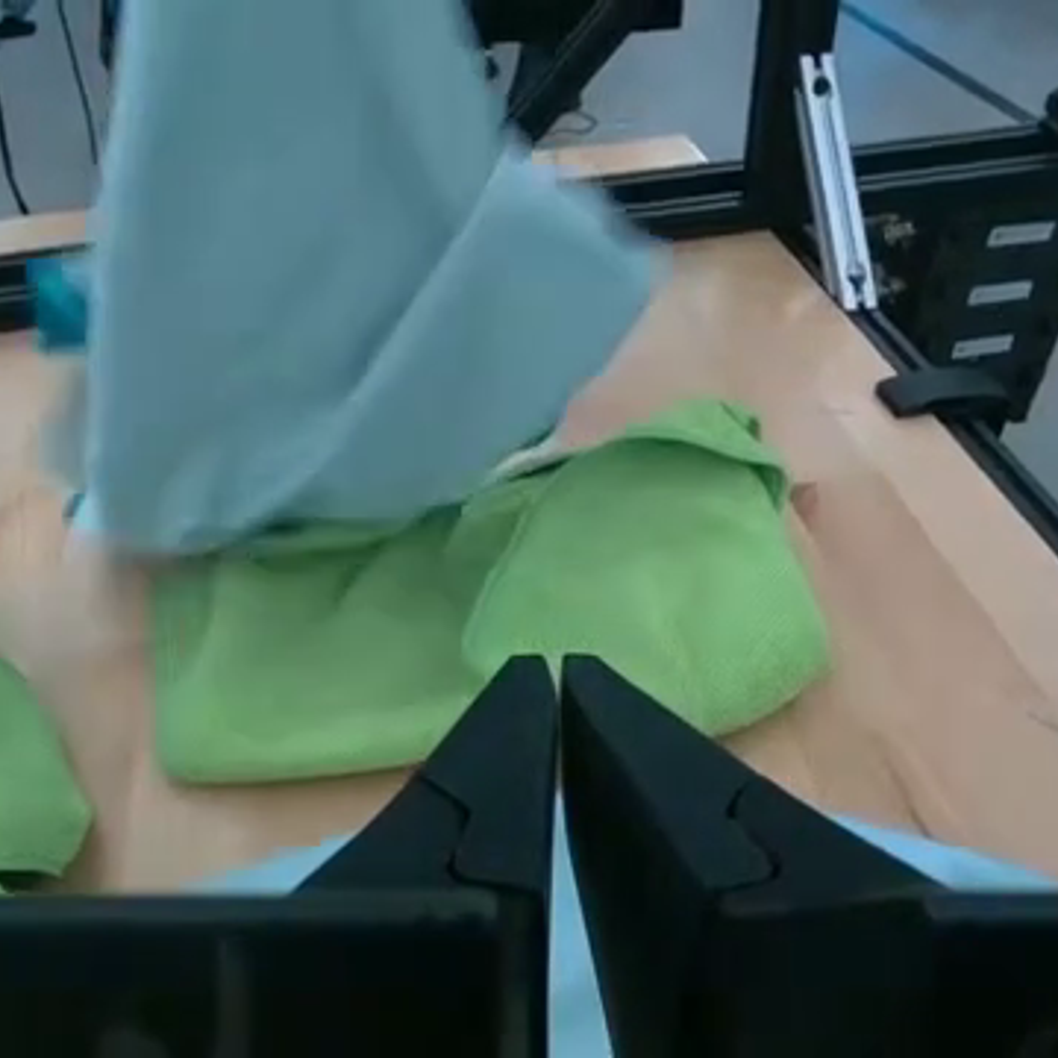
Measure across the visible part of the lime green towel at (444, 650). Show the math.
True span ≈ 24.0 cm
Opposite edges: (158, 741), (788, 541)
Apparent span = √((788 − 158)² + (741 − 541)²) = 661 px
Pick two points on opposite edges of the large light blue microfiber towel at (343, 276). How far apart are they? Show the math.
True span ≈ 17.1 cm
Opposite edges: (92, 276), (653, 276)
Apparent span = 653 − 92 = 561 px
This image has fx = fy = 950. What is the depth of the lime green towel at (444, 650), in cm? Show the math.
Distance = focal length × true span / apparent span = 950 × 24.0 / 661 = 34.5 cm
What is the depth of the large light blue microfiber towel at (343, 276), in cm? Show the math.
Distance = focal length × true span / apparent span = 950 × 17.1 / 561 = 29.0 cm
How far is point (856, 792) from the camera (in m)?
0.314
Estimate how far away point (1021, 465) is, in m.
0.433
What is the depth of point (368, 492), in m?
0.346
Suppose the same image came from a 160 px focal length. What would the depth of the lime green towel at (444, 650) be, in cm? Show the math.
Distance = focal length × true span / apparent span = 160 × 24.0 / 661 = 5.8 cm
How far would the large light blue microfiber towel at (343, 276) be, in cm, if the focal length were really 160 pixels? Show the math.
Distance = focal length × true span / apparent span = 160 × 17.1 / 561 = 4.9 cm
